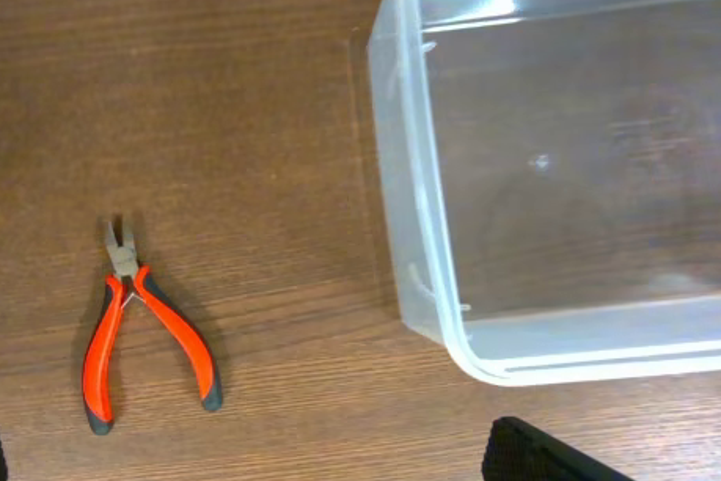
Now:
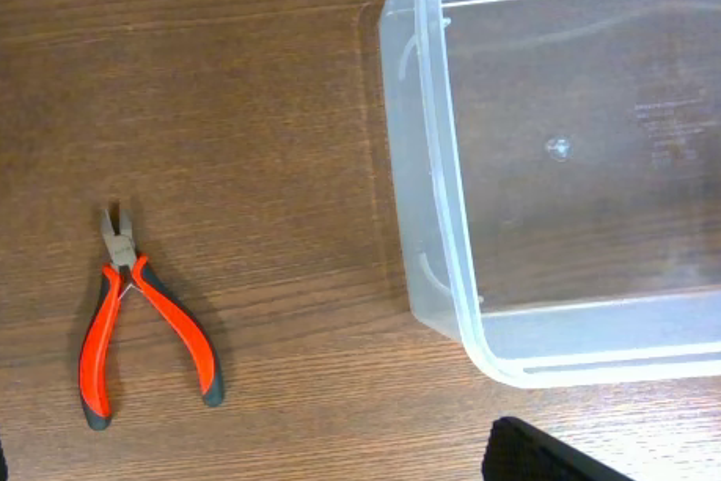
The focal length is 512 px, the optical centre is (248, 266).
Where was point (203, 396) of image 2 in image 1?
[202, 402]
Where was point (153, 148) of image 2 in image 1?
[154, 164]
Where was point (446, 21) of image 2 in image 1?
[430, 45]
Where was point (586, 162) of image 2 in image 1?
[566, 177]
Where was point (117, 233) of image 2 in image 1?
[119, 244]
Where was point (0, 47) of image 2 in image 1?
[11, 70]
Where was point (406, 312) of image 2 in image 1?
[396, 319]
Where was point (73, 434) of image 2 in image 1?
[76, 439]
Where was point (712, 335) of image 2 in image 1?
[690, 341]
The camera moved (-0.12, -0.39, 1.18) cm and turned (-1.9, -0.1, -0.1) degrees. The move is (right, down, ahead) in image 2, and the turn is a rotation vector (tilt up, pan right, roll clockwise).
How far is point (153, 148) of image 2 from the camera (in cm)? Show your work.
Same point in image 1: (154, 164)
Lens distortion: small
Without the rotation = (154, 164) rotated by (1.9, 0.1, 0.1) degrees = (154, 146)
Shift in y = 146 - 148 = -2 px, too small to triangulate
Depth by eye ≈ 26.5 cm
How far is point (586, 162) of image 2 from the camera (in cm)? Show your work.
Same point in image 1: (566, 177)
Lens distortion: small
Without the rotation = (566, 177) rotated by (1.9, 0.1, 0.1) degrees = (569, 160)
Shift in x = 569 - 586 = -17 px
Pixels from centre = 569 - 248 = 321 px
Depth = (focal length · move right - pixels from centre · move ahead) / shift = (512 · (-0.12) - 321 · 1.18) / (-17) = (-61.44 - 378.78) / (-17) = -440.22 / (-17) = 25.9 cm
